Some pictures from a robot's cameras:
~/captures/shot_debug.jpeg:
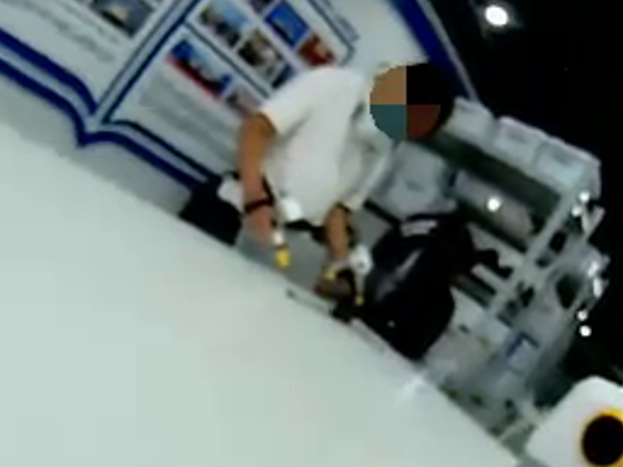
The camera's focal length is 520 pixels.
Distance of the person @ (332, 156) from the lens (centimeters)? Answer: 165 centimeters.
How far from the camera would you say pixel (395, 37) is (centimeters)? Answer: 300 centimeters.
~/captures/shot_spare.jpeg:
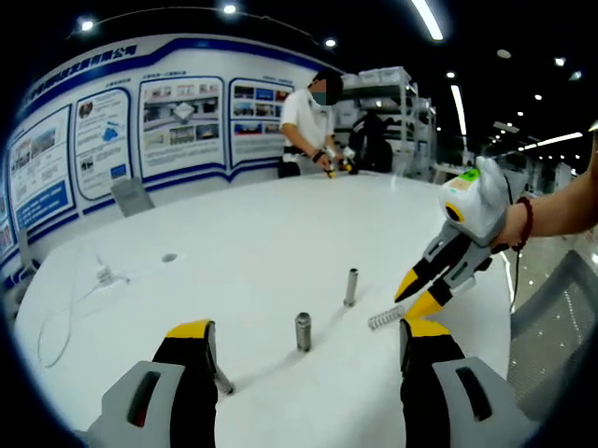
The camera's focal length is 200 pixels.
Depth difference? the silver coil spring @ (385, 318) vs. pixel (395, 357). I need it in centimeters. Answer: 5 centimeters.
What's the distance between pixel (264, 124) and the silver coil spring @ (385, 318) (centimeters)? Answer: 249 centimeters.
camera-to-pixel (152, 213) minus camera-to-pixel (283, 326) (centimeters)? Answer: 45 centimeters.
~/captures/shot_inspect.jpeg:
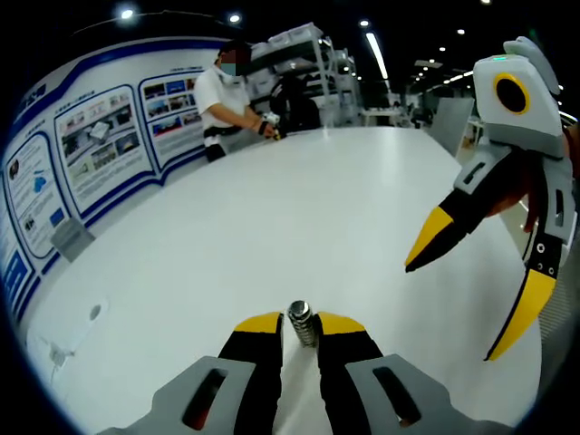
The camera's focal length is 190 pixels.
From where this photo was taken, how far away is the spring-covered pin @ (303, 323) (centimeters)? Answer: 11 centimeters.
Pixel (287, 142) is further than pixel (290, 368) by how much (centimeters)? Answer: 89 centimeters.
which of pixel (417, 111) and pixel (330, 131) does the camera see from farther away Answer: Pixel (417, 111).
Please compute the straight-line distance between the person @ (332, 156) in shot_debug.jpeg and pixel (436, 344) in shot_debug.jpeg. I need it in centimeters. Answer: 132 centimeters.
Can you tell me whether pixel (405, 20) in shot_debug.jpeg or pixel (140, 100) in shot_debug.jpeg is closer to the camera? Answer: Pixel (140, 100) in shot_debug.jpeg.
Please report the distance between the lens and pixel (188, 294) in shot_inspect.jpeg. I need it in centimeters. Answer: 20 centimeters.
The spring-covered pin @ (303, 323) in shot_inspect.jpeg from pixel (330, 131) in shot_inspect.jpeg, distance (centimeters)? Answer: 125 centimeters.
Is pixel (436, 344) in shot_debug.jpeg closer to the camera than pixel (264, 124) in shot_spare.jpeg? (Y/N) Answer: N.
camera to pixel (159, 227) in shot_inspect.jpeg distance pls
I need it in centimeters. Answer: 39 centimeters.
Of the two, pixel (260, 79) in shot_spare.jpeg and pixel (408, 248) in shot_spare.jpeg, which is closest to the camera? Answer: Pixel (408, 248) in shot_spare.jpeg.
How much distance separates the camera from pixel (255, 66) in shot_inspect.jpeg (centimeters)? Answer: 193 centimeters.
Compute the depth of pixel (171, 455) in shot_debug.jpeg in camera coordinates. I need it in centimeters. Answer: 36 centimeters.
